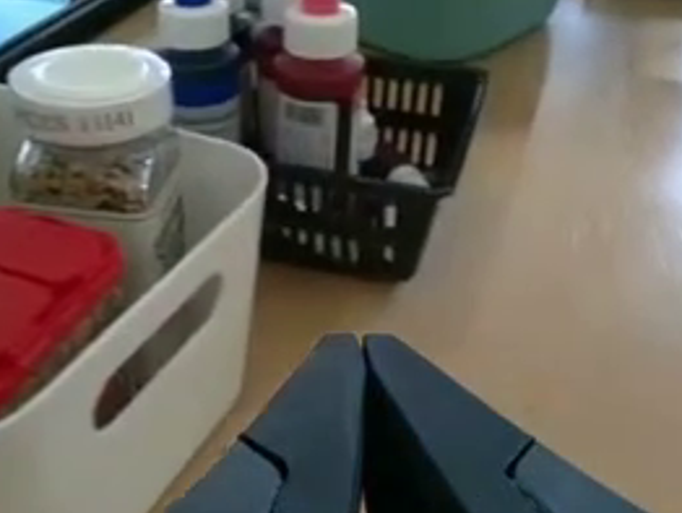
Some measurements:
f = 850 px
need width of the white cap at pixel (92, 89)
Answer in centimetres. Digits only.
4.1
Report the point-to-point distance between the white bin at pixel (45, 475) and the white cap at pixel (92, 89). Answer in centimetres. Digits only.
9.9
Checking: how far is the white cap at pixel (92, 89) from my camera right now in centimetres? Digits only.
22.5
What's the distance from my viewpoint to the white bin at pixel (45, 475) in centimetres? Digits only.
19.0
